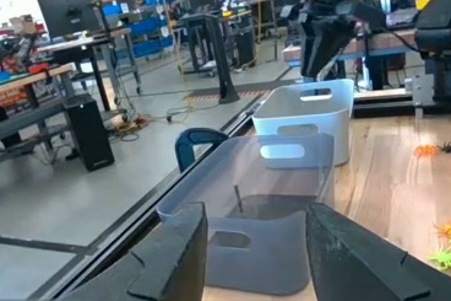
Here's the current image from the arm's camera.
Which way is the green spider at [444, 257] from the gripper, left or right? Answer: right
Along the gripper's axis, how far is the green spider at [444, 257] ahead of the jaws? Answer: 20.2 cm
